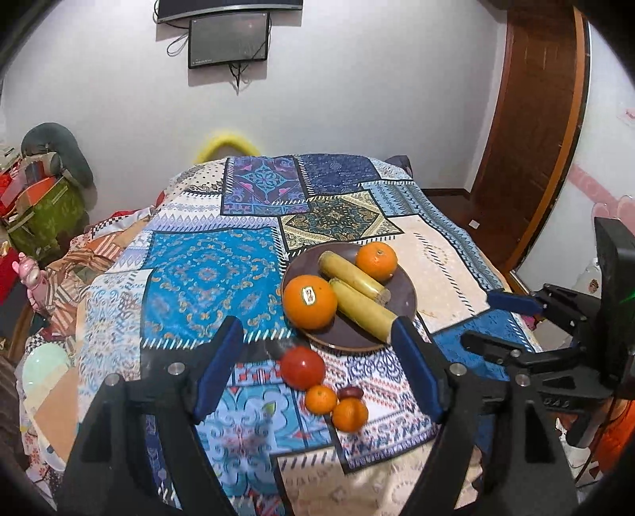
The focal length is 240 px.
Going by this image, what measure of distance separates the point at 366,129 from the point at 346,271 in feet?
4.439

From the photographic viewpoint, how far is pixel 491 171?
1654 millimetres

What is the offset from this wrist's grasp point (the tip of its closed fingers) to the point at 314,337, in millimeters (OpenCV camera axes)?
(-5, 63, 151)

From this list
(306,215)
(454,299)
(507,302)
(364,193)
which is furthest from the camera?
(364,193)

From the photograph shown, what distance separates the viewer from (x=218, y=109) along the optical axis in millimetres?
1036

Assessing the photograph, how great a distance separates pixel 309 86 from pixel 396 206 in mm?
992

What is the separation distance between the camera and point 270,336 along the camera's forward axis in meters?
0.289

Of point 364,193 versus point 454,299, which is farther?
point 364,193

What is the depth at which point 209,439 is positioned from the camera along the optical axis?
0.182 meters

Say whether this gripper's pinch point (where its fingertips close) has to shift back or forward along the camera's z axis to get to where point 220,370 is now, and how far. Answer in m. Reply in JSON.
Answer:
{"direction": "back", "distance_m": 0.051}

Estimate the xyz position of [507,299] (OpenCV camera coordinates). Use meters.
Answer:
(0.172, 0.040, 0.170)

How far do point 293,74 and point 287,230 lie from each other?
1.064 meters

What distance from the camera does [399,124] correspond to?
1.417 meters

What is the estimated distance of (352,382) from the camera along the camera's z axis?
0.837ft

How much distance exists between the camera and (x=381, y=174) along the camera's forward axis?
2.126 ft

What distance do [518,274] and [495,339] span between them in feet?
4.751

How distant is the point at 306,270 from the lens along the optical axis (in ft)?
1.199

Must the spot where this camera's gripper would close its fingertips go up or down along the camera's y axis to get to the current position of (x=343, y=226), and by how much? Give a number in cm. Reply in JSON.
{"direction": "up", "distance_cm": 9.5}

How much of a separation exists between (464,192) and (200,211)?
7.754 feet

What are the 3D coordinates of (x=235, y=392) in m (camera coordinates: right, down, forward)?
(-0.092, 0.152, 0.229)

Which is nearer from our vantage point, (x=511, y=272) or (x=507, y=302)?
(x=507, y=302)

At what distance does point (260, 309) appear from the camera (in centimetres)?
31.2

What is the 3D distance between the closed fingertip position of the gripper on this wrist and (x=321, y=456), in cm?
17.3

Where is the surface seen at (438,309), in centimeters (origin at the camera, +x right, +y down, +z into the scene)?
(18.9, 8.4, 34.7)

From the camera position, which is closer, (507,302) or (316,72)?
(507,302)

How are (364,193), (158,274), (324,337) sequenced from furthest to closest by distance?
(364,193) > (158,274) > (324,337)

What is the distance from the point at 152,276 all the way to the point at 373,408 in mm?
347
